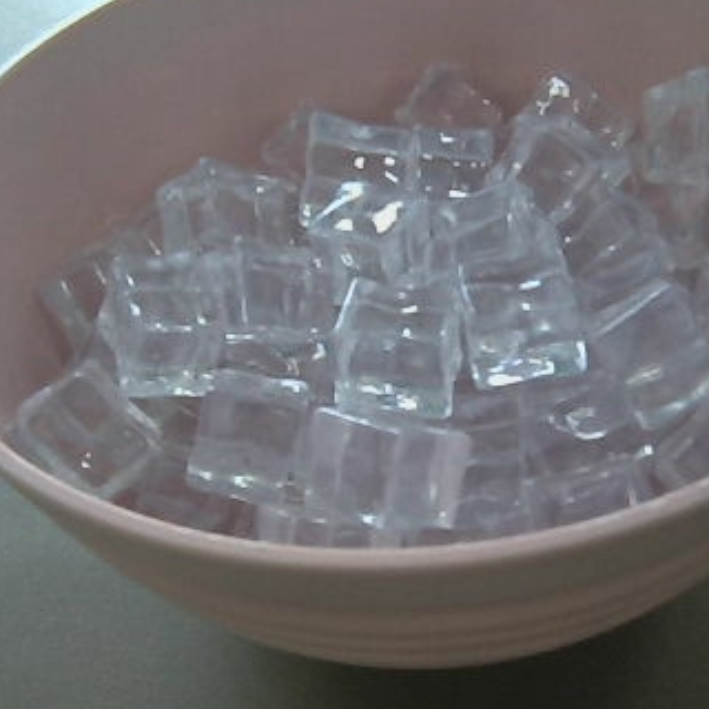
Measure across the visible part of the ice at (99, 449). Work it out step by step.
Physical size ≈ 2.7 cm
Opposite edges: (40, 390), (132, 482)
Size in the image = √((132 − 40)² + (482 − 390)²) = 130 px
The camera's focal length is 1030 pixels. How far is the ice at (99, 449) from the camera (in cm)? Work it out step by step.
Distance = focal length × physical size ÷ size in the image = 1030 × 2.7 ÷ 130 = 21.4 cm
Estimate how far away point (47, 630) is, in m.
0.253
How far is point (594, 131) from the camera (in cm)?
26.8
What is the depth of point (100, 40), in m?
0.261
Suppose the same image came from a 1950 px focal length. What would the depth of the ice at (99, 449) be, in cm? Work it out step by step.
Distance = focal length × physical size ÷ size in the image = 1950 × 2.7 ÷ 130 = 40.5 cm
